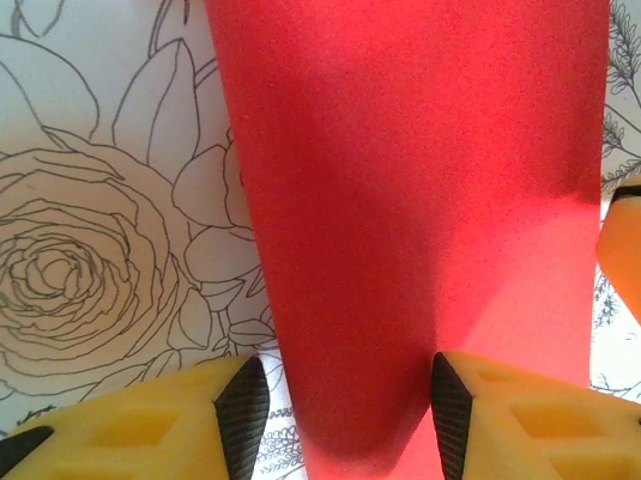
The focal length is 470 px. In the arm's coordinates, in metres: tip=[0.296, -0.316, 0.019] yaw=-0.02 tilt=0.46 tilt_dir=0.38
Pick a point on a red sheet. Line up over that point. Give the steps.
Red sheet: at (411, 60)
Spot straight below the gripper: (341, 370)
Error right in the picture ~ 0.015 m
Error up in the picture ~ 0.060 m
Picture right, in the arm's axes = (cos(yaw), sin(yaw)) = (cos(-0.02), sin(-0.02)) = (1.000, -0.020)
Picture up, in the arm's axes = (-sin(yaw), cos(yaw)) = (0.020, 1.000)
Move = error right * picture right + error up * picture up = 0.015 * (1.000, -0.020) + 0.060 * (0.020, 1.000) = (0.016, 0.060) m
Target = tip + move = (0.296, -0.316) + (0.016, 0.060) = (0.312, -0.256) m
Distance to move = sqrt(0.016**2 + 0.060**2) = 0.062 m
Lined up before moving (within 0.02 m)? 0.062 >= 0.02, so no
